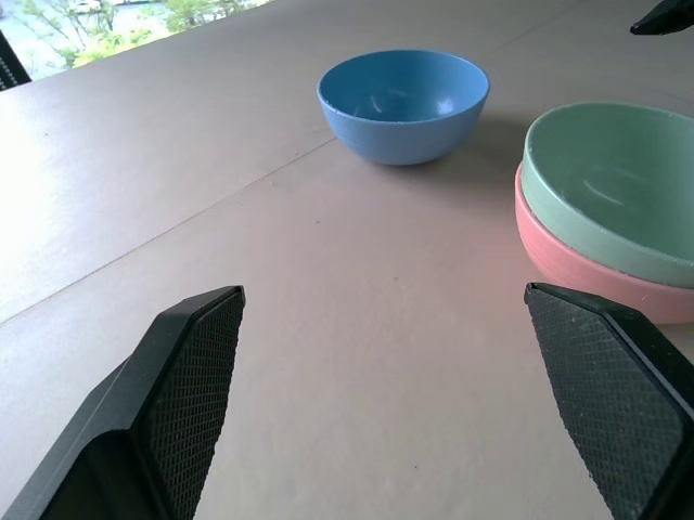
The pink bowl near [590, 277]: more than 280 mm from the lens or not? Write 1 for yes and 0 for no. -> 0
The spot at pixel [329, 72]: more than 200 mm from the lens or not? Write 1 for yes and 0 for no. -> 1
The spot at pixel [264, 411]: more than 100 mm from the lens or not? Write 1 for yes and 0 for no. -> 1
The spot at pixel [398, 99]: more than 180 mm from the lens or not? Write 1 for yes and 0 for no. -> 1
